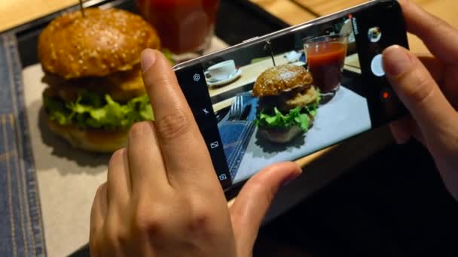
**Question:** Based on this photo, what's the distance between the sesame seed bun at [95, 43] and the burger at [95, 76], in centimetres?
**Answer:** 2.8 centimetres

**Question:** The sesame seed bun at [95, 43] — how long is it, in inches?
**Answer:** 4.0 inches

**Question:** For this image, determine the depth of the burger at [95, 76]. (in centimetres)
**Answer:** 60.3 centimetres

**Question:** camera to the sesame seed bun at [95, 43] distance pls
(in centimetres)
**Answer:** 59.9 centimetres

